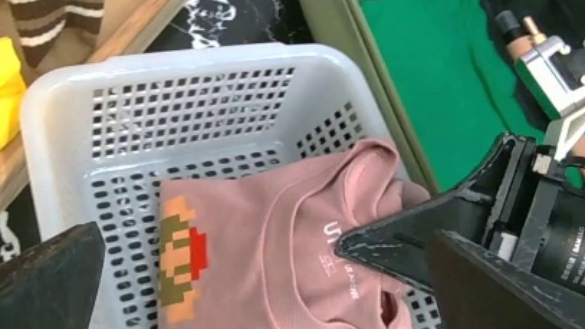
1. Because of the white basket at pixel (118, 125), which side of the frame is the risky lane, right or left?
Left
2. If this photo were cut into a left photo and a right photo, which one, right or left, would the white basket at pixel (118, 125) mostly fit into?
Left
